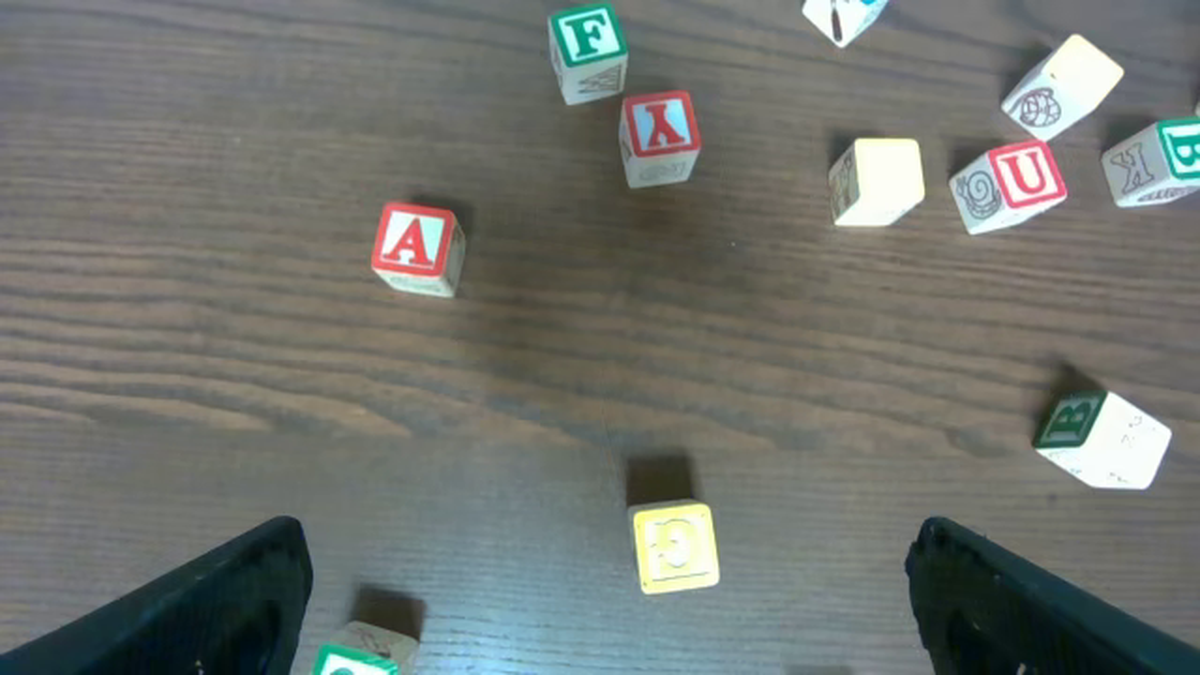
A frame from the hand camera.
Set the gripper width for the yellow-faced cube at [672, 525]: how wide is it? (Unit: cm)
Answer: Approximately 3.0cm.
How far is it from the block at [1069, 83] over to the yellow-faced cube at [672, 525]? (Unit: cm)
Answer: Approximately 27.4cm.
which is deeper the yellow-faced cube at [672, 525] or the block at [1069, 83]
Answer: The block.
